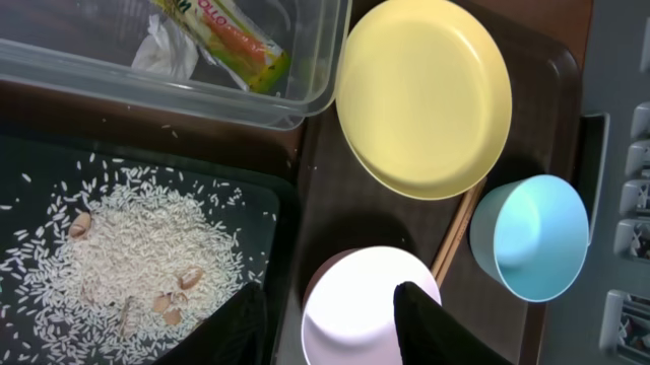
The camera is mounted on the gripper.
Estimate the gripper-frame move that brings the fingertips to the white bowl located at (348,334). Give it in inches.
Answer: 0.8 in to the right, 7.1 in down, 5.3 in forward
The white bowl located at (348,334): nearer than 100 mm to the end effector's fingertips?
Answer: no
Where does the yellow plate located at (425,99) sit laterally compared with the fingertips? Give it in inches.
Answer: 3.7 in to the right
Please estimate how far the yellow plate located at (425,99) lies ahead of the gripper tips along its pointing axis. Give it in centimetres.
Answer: 25.1 cm
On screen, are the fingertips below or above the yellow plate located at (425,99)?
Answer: below
